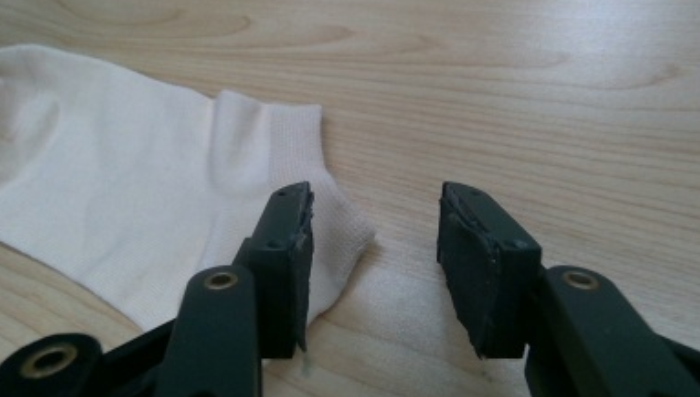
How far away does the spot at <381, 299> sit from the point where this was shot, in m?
0.112
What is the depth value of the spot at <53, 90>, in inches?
7.2
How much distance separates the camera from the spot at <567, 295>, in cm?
6.6
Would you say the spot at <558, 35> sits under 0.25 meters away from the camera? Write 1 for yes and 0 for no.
1
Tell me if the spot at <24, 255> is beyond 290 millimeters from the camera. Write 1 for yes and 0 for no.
0
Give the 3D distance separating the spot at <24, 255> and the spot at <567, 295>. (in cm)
17.2
